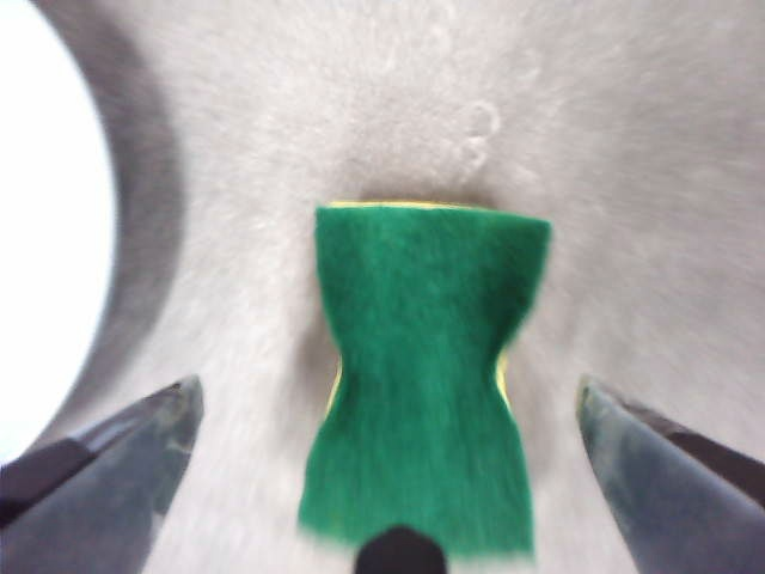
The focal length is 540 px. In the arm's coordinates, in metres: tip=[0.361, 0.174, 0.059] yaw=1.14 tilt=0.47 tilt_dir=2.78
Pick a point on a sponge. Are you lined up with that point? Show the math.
Sponge: at (428, 286)
Where the gripper would land: (393, 383)
Gap right in the image ≈ 0.010 m
Gap up in the image ≈ 0.027 m
Image right, in the arm's axes = (cos(yaw), sin(yaw)) = (cos(1.14), sin(1.14)) = (0.418, 0.909)
Image up, in the arm's axes = (-sin(yaw), cos(yaw)) = (-0.909, 0.418)
Move = gap right × image right + gap up × image up = 0.010 × (0.418, 0.909) + 0.027 × (-0.909, 0.418) = (-0.020, 0.020) m
Target = tip + move = (0.361, 0.174) + (-0.020, 0.020) = (0.341, 0.194) m
Distance to move = √((-0.020)² + 0.020²) = 0.028 m
Lined up (within 0.02 m)? 0.028 ≥ 0.02, so no
